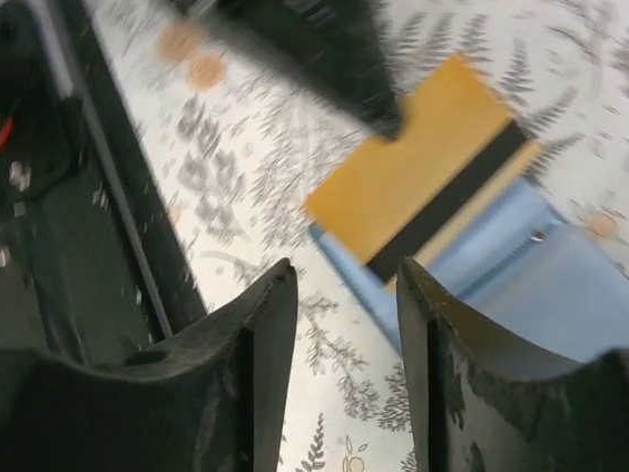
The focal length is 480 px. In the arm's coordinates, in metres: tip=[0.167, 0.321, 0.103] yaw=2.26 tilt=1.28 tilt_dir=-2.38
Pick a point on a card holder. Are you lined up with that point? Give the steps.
Card holder: pixel (522, 266)
Where the gripper would land if lowered vertically: (393, 321)
Error right in the image ~ 0.063 m
Error up in the image ~ 0.021 m
Image right, in the arm's axes = (cos(yaw), sin(yaw)) = (cos(2.26), sin(2.26)) = (-0.636, 0.772)
Image up, in the arm's axes = (-sin(yaw), cos(yaw)) = (-0.772, -0.636)
Move = error right * image right + error up * image up = 0.063 * (-0.636, 0.772) + 0.021 * (-0.772, -0.636) = (-0.056, 0.035) m
Target = tip + move = (0.167, 0.321) + (-0.056, 0.035) = (0.111, 0.356) m
Distance to move = sqrt((-0.056)**2 + 0.035**2) = 0.066 m
Lined up (within 0.02 m)? 0.066 >= 0.02, so no
